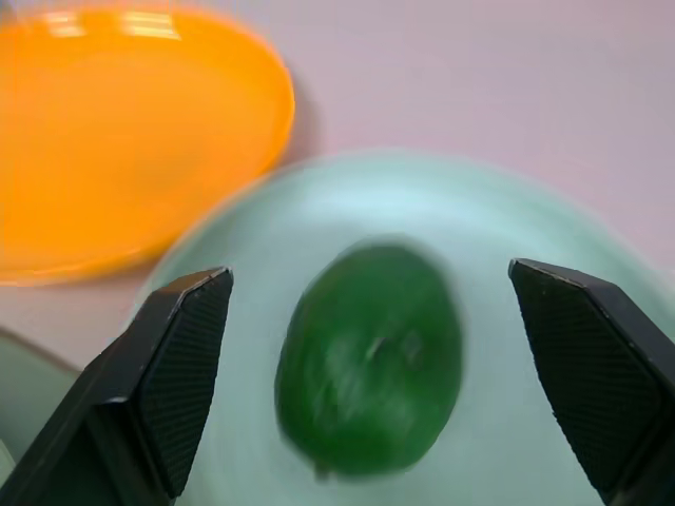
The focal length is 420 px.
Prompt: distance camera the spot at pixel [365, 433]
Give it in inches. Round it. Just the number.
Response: 4

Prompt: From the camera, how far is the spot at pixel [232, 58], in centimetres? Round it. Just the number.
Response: 24

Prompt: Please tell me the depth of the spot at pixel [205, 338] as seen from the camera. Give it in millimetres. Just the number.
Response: 82

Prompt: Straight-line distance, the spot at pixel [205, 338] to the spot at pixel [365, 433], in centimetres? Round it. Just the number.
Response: 5

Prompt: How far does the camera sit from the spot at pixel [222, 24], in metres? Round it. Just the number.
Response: 0.24

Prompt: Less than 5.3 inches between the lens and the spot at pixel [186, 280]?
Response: Yes.

